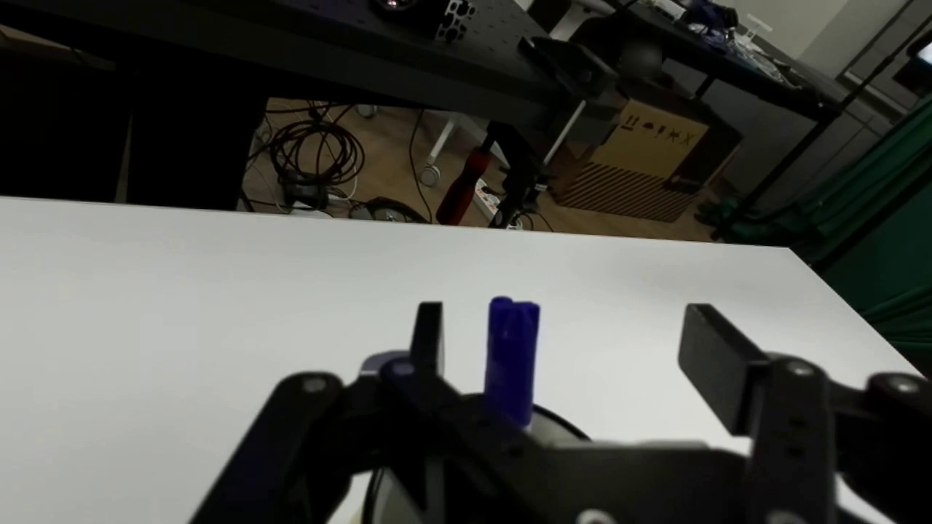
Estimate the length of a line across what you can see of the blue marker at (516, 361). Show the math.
Actual span ≈ 1.4 cm
Edge pixels: (487, 360), (534, 363)
Span in pixels = √((534 − 487)² + (363 − 360)²) = 47 px
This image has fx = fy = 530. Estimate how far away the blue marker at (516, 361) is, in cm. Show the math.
Depth = focal length × actual span ÷ span in pixels = 530 × 1.4 ÷ 47 = 15.8 cm
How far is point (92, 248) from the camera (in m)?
0.249
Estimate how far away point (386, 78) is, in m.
0.366
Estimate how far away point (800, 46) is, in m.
2.405
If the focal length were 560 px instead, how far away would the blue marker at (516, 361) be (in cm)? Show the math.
Depth = focal length × actual span ÷ span in pixels = 560 × 1.4 ÷ 47 = 16.7 cm
